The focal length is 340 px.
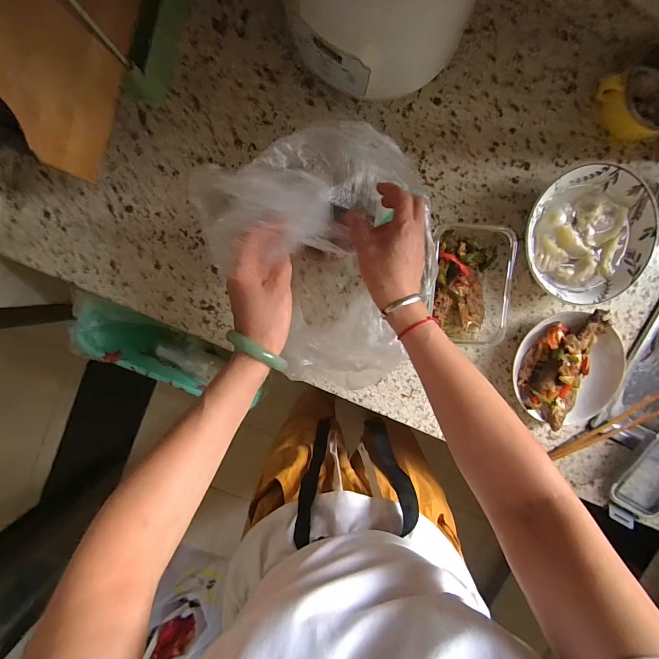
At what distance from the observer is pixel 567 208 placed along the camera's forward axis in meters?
0.44

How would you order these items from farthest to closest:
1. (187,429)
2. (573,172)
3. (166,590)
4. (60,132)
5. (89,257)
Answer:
(166,590), (89,257), (573,172), (60,132), (187,429)

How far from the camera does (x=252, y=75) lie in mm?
462

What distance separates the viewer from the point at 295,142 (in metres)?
0.36

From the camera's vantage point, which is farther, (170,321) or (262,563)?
(170,321)

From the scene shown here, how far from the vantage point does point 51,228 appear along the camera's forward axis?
48.1cm

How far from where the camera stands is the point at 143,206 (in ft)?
1.57

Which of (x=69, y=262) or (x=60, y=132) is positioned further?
(x=69, y=262)

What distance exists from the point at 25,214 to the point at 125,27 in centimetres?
26.1

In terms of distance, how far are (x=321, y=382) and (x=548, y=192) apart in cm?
39.3

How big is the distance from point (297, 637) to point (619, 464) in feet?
1.90

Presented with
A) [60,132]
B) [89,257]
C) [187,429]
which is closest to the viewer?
[187,429]

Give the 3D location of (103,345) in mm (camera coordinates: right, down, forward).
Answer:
(-355, 29, 563)

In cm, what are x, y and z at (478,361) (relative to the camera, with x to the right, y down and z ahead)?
(22.6, 4.9, 50.1)

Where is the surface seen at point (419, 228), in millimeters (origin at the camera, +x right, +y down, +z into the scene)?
(98, -107, 367)

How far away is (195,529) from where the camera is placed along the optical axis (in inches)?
49.60

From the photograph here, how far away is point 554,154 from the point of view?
1.540 ft

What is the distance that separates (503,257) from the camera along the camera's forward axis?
478 mm

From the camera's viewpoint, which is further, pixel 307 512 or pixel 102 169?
pixel 102 169

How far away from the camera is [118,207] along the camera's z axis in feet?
1.57

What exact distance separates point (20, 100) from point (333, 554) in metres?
0.48

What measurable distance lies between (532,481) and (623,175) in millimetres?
415

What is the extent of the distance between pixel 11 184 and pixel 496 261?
2.134 ft
